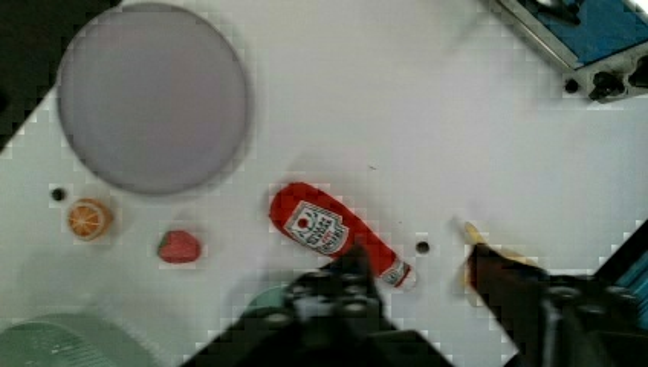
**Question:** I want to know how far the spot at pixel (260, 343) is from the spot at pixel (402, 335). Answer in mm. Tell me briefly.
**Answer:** It's about 29 mm.

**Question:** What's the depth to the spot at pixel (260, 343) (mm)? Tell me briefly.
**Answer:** It's about 96 mm away.

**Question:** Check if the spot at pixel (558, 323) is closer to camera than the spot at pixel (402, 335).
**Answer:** No.

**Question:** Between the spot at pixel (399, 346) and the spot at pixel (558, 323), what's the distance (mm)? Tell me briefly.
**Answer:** They're about 58 mm apart.

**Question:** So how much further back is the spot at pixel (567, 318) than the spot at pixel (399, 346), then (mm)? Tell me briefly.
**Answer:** Approximately 32 mm.

